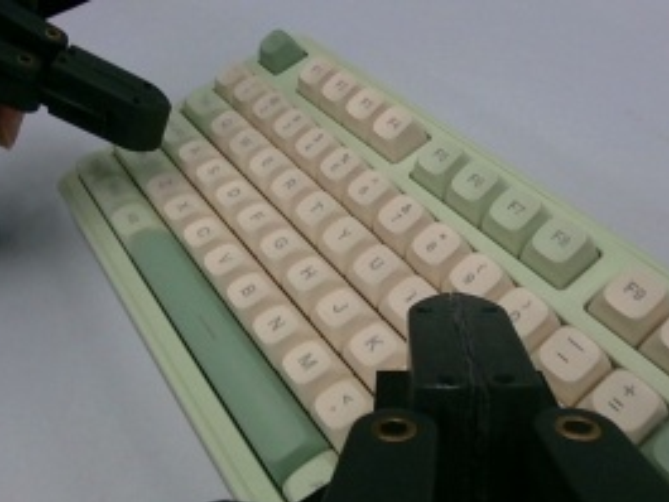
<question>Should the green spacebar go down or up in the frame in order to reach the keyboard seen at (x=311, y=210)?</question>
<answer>Up</answer>
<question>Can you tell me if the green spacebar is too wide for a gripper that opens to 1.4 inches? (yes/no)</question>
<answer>No</answer>
